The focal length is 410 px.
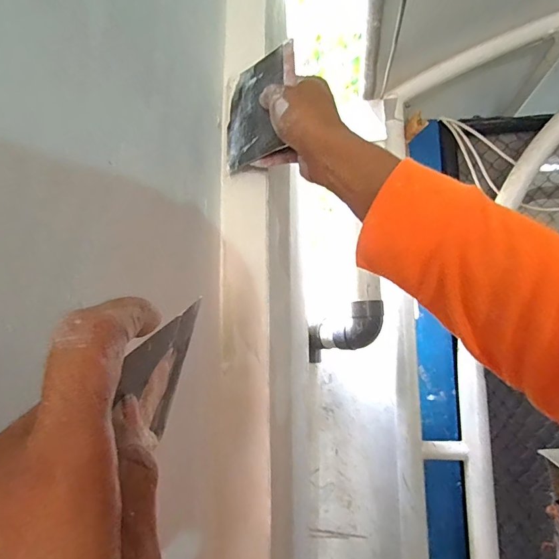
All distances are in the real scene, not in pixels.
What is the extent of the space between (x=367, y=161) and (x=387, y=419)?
1452 millimetres

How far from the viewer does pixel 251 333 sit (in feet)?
1.505

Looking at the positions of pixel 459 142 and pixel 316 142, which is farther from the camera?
pixel 459 142

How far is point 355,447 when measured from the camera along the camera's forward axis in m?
1.613

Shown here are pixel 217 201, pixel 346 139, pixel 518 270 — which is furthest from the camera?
pixel 217 201

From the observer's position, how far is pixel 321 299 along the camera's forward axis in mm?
1450

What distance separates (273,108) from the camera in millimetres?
375

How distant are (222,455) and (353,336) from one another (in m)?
1.029

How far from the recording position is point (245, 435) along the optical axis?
1.449ft

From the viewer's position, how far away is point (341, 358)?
162.5cm

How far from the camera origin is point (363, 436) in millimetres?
1610

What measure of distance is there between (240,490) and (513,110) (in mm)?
2185

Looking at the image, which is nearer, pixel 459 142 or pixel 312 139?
pixel 312 139

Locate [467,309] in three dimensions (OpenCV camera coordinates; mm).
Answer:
(133, 21, 291)

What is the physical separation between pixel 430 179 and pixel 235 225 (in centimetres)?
24.1

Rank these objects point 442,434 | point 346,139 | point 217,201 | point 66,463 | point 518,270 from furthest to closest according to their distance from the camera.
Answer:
point 442,434 → point 217,201 → point 346,139 → point 518,270 → point 66,463

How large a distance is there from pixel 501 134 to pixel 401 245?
5.514 ft

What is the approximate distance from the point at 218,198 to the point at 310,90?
16.2 centimetres

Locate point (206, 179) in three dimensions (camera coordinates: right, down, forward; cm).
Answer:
(-7.7, -10.5, 43.6)

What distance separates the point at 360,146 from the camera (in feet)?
1.108

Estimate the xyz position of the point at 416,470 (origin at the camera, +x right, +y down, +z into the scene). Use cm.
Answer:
(46.7, 65.1, 140.0)

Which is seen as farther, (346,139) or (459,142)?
(459,142)

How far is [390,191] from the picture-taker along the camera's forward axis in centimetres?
30.7
